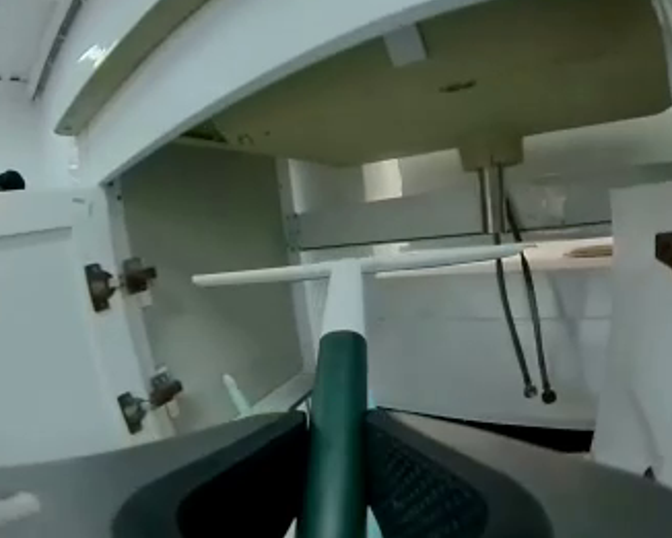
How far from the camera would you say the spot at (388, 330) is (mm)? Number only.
727
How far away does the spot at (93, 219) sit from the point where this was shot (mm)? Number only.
349
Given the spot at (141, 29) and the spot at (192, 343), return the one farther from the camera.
spot at (192, 343)
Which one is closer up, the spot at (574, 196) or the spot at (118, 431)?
spot at (118, 431)
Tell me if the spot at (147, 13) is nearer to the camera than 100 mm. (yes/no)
No
